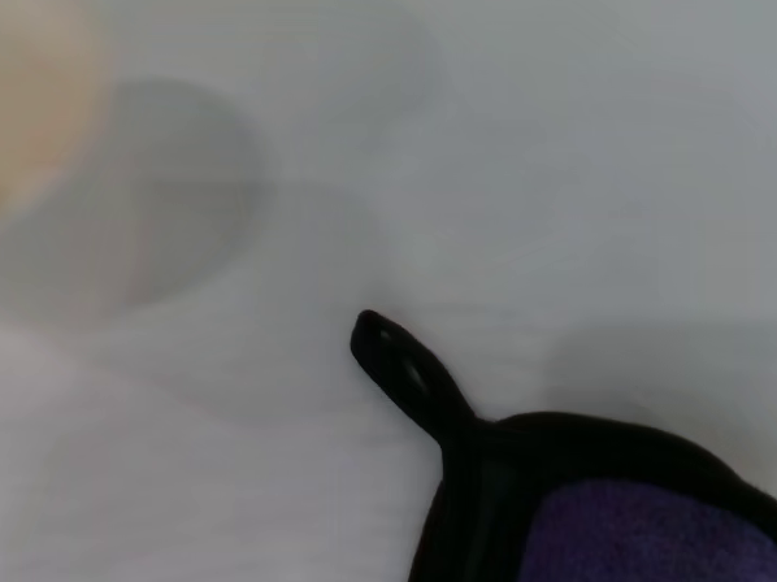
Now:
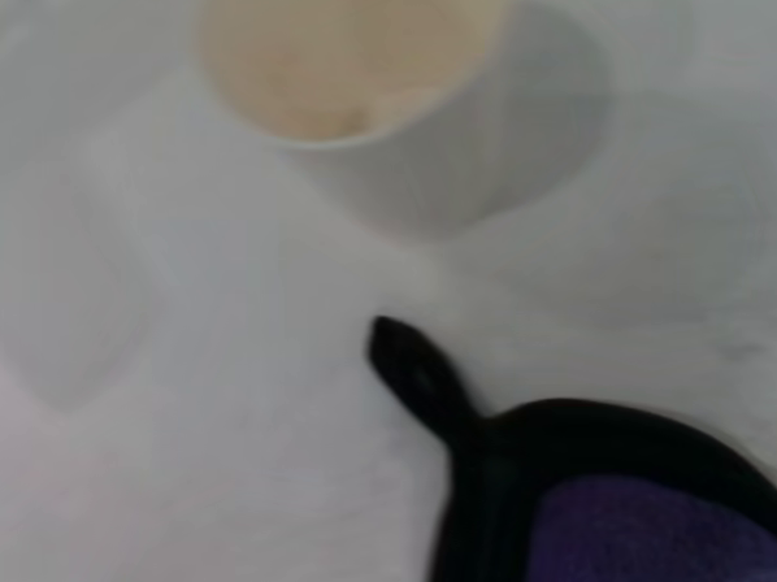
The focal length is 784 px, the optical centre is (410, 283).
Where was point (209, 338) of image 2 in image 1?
out of view
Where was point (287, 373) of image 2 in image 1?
out of view
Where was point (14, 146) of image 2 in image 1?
out of view
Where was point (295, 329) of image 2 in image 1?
out of view
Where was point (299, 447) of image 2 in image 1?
out of view
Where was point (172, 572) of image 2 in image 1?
out of view
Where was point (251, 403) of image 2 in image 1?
out of view
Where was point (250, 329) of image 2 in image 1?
out of view
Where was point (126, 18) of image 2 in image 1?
out of view
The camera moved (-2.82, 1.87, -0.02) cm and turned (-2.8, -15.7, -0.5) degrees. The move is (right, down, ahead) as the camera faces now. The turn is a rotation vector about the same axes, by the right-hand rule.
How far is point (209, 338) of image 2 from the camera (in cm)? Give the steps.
In image 1: out of view, so can't triangulate
Depth by eye ≈ 32.9 cm
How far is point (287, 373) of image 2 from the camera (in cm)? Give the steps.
In image 1: out of view, so can't triangulate
Depth by eye ≈ 31.6 cm
